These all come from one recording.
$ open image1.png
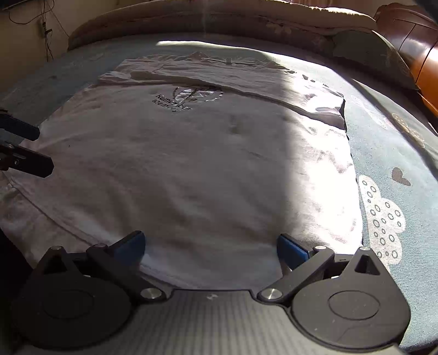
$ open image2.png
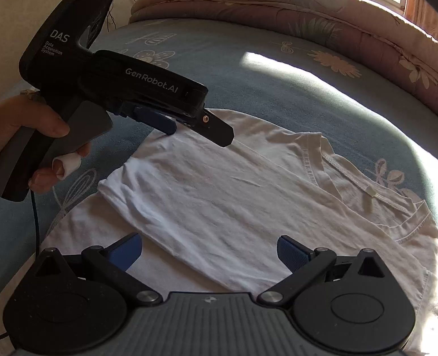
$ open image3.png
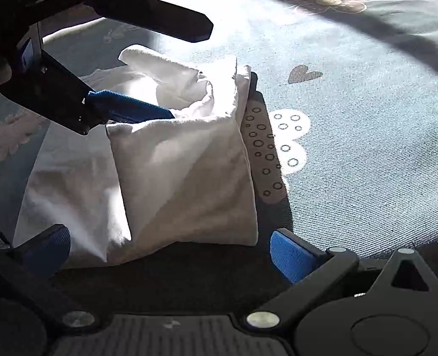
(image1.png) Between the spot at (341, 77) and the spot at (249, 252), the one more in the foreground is the spot at (249, 252).
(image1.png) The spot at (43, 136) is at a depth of 24 cm.
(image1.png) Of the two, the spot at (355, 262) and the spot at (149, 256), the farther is the spot at (149, 256).
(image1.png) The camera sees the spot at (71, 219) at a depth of 16 cm.
